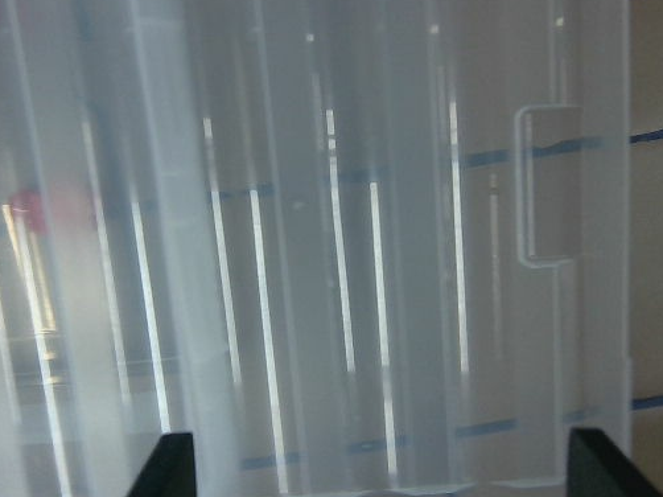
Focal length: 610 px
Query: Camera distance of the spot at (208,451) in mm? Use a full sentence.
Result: The photo places the spot at (208,451) at a depth of 470mm.
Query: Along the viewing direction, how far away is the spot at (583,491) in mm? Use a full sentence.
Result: The distance from the camera to the spot at (583,491) is 140mm.
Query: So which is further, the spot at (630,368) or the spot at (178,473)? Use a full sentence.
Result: Of the spot at (630,368) and the spot at (178,473), the camera is farther from the spot at (630,368).
